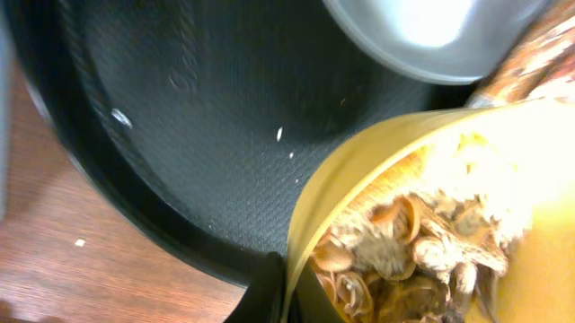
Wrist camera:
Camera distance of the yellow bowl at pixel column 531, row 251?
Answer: 12.3 cm.
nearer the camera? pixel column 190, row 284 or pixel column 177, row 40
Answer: Pixel column 177, row 40.
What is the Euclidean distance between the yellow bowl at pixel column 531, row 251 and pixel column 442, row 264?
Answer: 3.7 cm.
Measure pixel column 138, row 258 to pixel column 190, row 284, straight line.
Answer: 4.5 cm.
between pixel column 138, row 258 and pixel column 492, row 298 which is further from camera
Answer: Pixel column 138, row 258.
